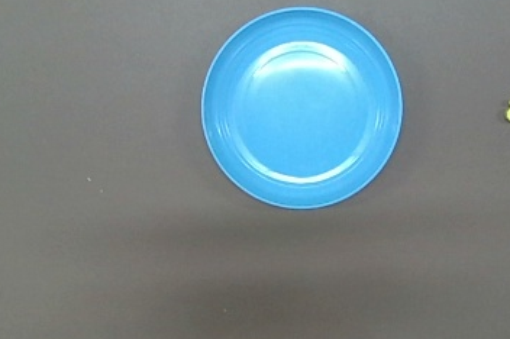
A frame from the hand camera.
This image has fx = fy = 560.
Input: Before I do anything, I need to know how wide the blue plate at column 302, row 89 is. (Unit: cm) A rough figure will do. Digits only.
Output: 20
Input: Estimate depth: the blue plate at column 302, row 89. (Unit: cm) A rough figure will do. Digits only.
Output: 57
